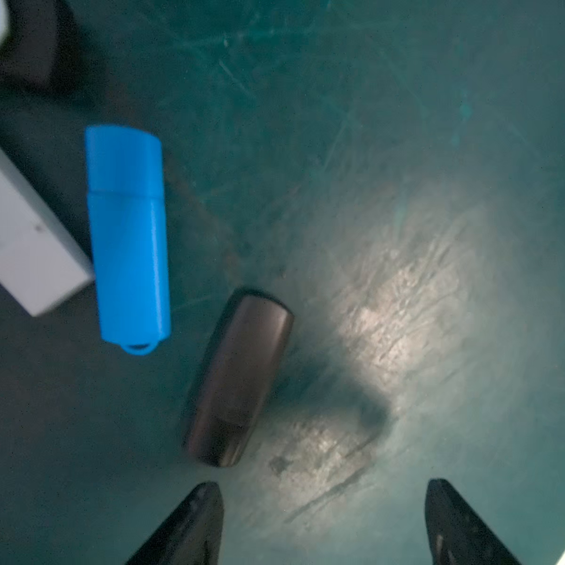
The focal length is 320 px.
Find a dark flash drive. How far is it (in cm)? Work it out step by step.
Location: (242, 366)
Endpoints: (205, 462), (267, 297)
Size in pixels = √((267 − 205)² + (462 − 297)²) = 176 px
Actual size ≈ 5.1 cm
Distance = focal length × actual size ÷ size in pixels = 320 × 5.1 ÷ 176 = 9.3 cm
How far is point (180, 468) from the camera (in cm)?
10.5
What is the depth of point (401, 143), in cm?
9.3
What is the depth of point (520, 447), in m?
0.126
